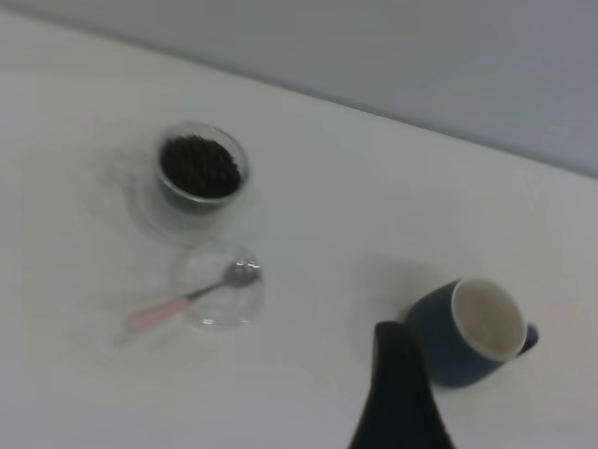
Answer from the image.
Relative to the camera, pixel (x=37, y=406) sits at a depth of 42.9 centimetres.
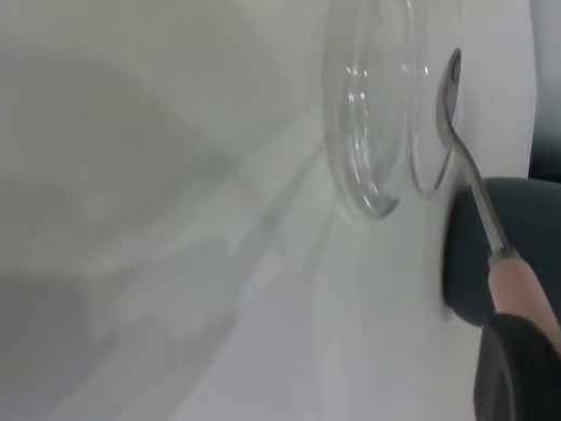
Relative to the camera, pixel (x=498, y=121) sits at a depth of 55.3 centimetres.
